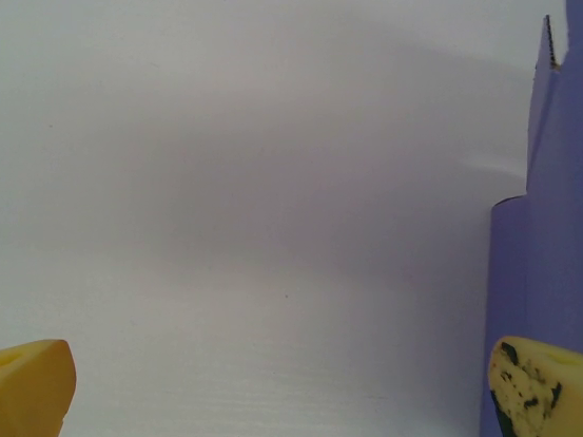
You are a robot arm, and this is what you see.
Tell me the distance from the viewpoint to pixel 433,145.
(A) 37 cm
(B) 26 cm
B
Tell me the distance from the viewpoint to pixel 253,366.
(A) 11 cm
(B) 76 cm
(C) 21 cm
(D) 40 cm
C
Tell me the distance from the viewpoint to pixel 172,76.
(A) 83 cm
(B) 44 cm
(C) 24 cm
(D) 155 cm
C
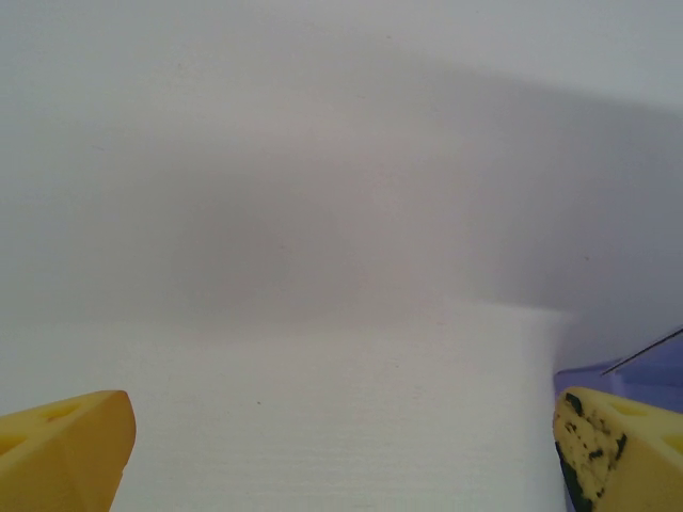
Tell me the distance from the viewpoint to pixel 495,434.
(A) 11 cm
(B) 21 cm
B
Tell me the distance from the viewpoint to pixel 250,79.
(A) 7 cm
(B) 25 cm
(C) 13 cm
(D) 4 cm
B
Tell me the distance from the viewpoint to pixel 664,88.
(A) 319 cm
(B) 32 cm
(C) 69 cm
(D) 148 cm
B
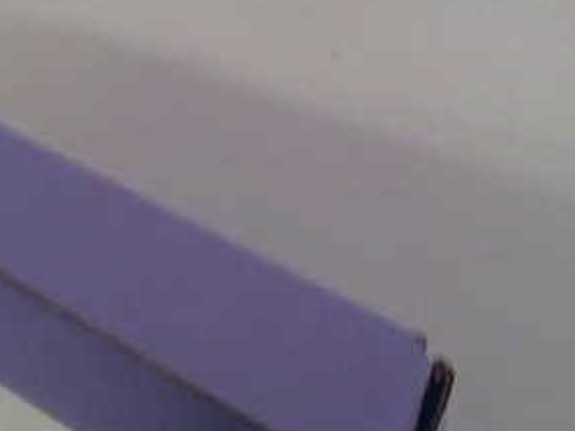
Tell me the distance from the viewpoint to pixel 178,20.
(A) 65 cm
(B) 30 cm
(C) 143 cm
B
Tell me the distance from the viewpoint to pixel 174,88.
(A) 29 cm
(B) 61 cm
A
Tell me the distance from the viewpoint to pixel 222,94.
(A) 9 cm
(B) 16 cm
(C) 5 cm
(D) 28 cm
D
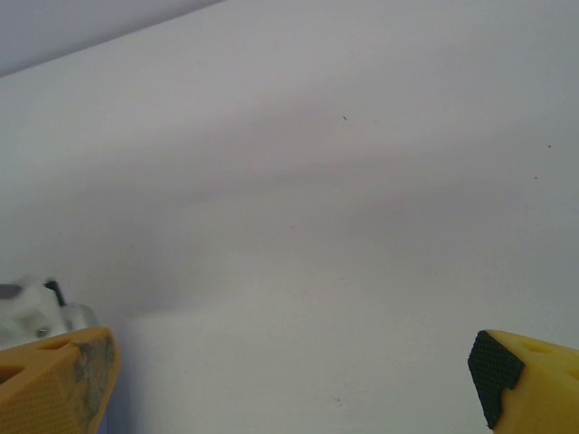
Tell me the distance from the viewpoint to pixel 344,126.
(A) 32 cm
(B) 19 cm
(C) 52 cm
A
Tell me the distance from the viewpoint to pixel 106,287.
(A) 33 cm
(B) 18 cm
(C) 10 cm
A
Tell me the distance from the viewpoint to pixel 314,358.
(A) 12 cm
(B) 24 cm
B
